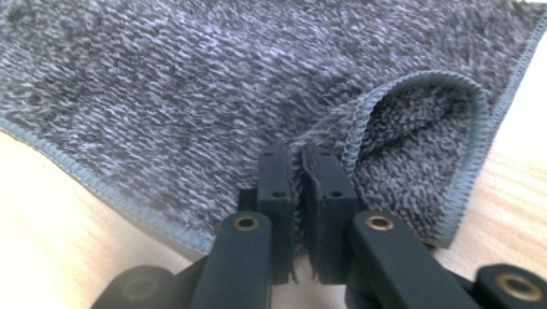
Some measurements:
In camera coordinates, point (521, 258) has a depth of 10.4 centimetres.
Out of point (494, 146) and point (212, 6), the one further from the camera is point (212, 6).
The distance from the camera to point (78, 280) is 10.2 centimetres.
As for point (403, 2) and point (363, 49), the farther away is point (403, 2).
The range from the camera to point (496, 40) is 14.1 centimetres.
